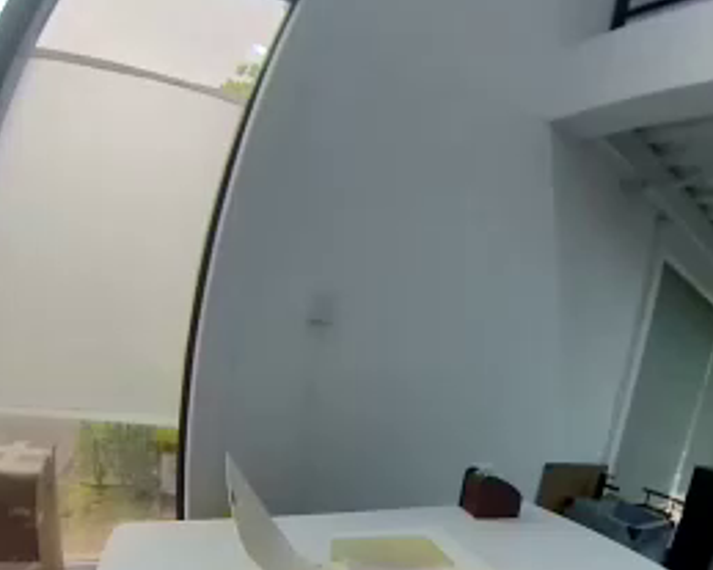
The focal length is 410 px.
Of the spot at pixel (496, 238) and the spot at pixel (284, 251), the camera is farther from the spot at pixel (496, 238).
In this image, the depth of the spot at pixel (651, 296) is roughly 2.21 meters.
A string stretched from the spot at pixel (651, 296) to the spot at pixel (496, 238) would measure 1.29 meters.
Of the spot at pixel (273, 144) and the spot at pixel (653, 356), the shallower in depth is the spot at pixel (273, 144).
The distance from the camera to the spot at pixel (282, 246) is 1.45 meters.
